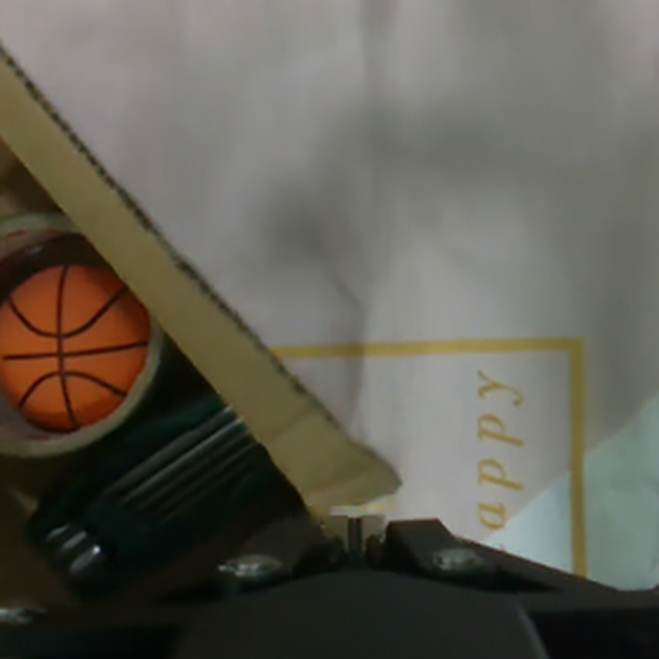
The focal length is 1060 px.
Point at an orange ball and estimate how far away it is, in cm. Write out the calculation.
Position in the image: (71, 333)
Edges: (15, 290), (123, 398)
Size in pixels = sqrt((123 - 15)^2 + (398 - 290)^2) = 153 px
Real size: about 5.3 cm
Distance = focal length * real size / size in pixels = 1060 * 5.3 / 153 = 36.7 cm
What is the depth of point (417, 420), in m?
0.42
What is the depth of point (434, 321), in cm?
42.0
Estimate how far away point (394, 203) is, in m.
0.42
